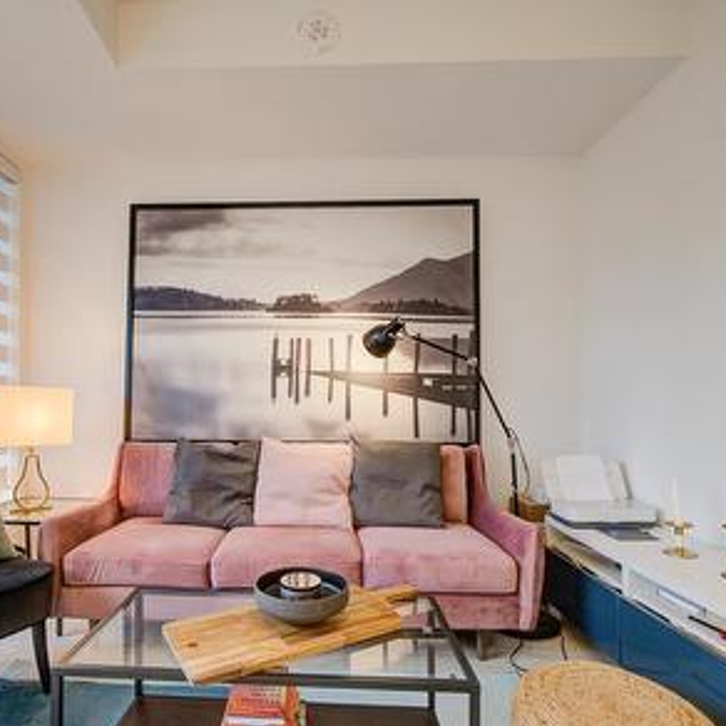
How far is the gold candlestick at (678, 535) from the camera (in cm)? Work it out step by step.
Endpoints: (680, 517), (680, 558)
Actual size: about 15.0 cm
Size in pixels = 558 - 517 = 41 px
Focal length: about 500 px
Distance from the camera = focal length * actual size / size in pixels = 500 * 15.0 / 41 = 182.9 cm
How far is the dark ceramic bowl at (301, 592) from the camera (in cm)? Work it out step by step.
Endpoints: (253, 595), (349, 595)
Actual size: about 23.5 cm
Size in pixels = 349 - 253 = 96 px
Distance from the camera = focal length * actual size / size in pixels = 500 * 23.5 / 96 = 122.4 cm
